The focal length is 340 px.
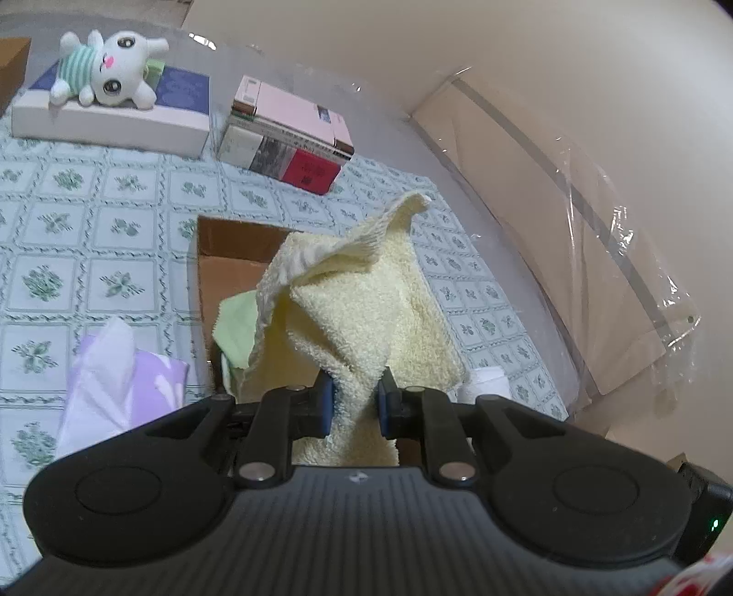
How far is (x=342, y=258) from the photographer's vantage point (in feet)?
0.493

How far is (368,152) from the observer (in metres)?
0.921

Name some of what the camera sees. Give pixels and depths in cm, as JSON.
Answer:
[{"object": "pale yellow towel", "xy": [367, 303], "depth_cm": 14.5}]

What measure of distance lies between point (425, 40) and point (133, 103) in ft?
4.518

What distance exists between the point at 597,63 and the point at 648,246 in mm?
815

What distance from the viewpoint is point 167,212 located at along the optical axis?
0.398 m

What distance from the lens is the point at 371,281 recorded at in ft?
0.504

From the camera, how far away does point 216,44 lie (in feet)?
2.823

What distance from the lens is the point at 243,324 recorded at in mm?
300

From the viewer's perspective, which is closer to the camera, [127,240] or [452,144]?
[127,240]

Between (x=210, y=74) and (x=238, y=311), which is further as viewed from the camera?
(x=210, y=74)

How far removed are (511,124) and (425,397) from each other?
1502mm

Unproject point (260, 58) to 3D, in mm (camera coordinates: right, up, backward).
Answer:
(-343, 826, -982)

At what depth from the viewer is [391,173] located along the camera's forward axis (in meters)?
0.921

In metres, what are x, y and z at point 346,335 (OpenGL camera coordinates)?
(-0.004, -0.017, -0.131)

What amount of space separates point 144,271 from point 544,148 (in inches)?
54.64

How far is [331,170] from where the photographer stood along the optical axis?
602 millimetres

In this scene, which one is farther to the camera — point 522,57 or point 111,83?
point 522,57
